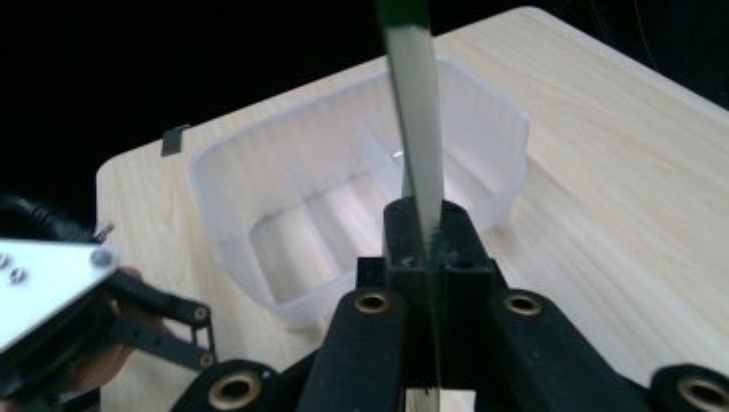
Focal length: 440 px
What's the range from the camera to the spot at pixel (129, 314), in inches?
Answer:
Around 8.3 inches.
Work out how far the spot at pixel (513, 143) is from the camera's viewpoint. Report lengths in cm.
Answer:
The camera is 34.3 centimeters from the spot at pixel (513, 143).
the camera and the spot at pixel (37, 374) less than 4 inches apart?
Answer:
nope
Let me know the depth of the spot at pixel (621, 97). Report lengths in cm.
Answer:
The camera is 45.0 centimeters from the spot at pixel (621, 97).
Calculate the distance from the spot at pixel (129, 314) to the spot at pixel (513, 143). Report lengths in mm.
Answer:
They're about 285 millimeters apart.
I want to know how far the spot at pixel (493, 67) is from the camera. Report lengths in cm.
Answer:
Around 52.1 centimeters.
